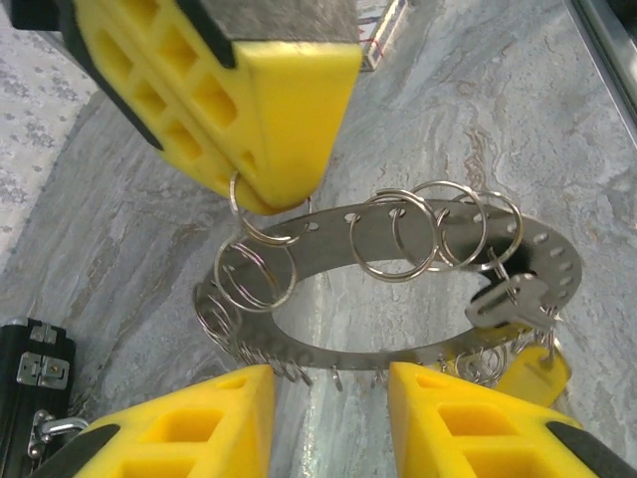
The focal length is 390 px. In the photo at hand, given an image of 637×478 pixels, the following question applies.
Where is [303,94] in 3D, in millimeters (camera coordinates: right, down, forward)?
(-4, -31, 82)

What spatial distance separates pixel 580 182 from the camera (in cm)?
22.1

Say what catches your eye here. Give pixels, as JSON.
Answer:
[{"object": "flat grey band", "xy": [374, 360]}]

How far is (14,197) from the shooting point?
0.594 meters

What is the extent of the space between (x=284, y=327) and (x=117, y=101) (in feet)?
0.659

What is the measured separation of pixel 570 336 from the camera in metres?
0.189

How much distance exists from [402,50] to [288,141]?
1.025ft

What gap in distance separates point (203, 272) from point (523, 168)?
259 mm

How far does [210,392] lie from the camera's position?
0.248 feet

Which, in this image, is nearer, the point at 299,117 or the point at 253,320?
the point at 299,117

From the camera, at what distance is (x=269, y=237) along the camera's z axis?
0.105 metres

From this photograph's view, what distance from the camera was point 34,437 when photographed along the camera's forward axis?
29.8 cm

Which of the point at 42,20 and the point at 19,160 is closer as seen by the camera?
the point at 42,20

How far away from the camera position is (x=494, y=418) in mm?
69

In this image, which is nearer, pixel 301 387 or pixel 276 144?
pixel 276 144

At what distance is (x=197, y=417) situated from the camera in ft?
0.235

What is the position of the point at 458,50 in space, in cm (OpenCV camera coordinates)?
(11.0, -15.4, 31.6)

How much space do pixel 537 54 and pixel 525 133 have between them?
0.235 ft
